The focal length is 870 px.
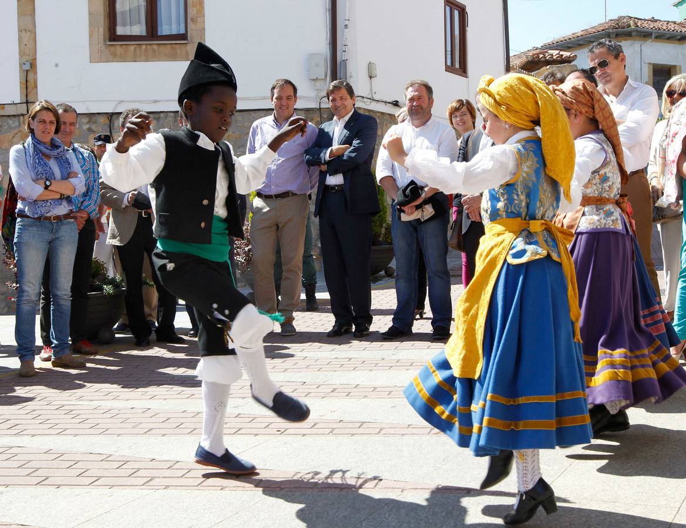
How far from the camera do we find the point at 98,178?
24.5ft

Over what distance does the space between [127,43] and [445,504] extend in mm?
12914

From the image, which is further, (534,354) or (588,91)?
(588,91)

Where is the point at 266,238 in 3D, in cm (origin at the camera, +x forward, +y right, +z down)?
(830, -73, -24)

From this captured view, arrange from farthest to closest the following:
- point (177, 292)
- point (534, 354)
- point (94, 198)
point (94, 198)
point (177, 292)
point (534, 354)

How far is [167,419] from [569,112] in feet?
9.44

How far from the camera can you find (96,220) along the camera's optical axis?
778cm

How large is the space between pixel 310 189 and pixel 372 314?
1486 millimetres

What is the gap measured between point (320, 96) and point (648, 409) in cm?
1067

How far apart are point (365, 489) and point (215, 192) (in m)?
1.51

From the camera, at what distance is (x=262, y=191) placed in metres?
8.28

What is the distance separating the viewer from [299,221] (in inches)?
325

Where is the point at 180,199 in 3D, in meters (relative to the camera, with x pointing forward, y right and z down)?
(3.92, -0.73, -0.29)

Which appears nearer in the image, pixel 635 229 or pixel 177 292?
pixel 177 292

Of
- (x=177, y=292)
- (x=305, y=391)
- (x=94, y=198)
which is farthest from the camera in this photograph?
(x=94, y=198)

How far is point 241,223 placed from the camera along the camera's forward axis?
423cm

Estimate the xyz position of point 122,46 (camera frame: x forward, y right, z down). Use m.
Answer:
(14.79, -3.76, -3.72)

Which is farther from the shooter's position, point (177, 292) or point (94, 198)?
point (94, 198)

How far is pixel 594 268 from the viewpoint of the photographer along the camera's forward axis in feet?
14.7

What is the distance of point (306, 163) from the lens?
8.08 metres

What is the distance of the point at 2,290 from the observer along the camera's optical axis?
14688mm

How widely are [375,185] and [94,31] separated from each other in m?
8.82

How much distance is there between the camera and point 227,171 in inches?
162
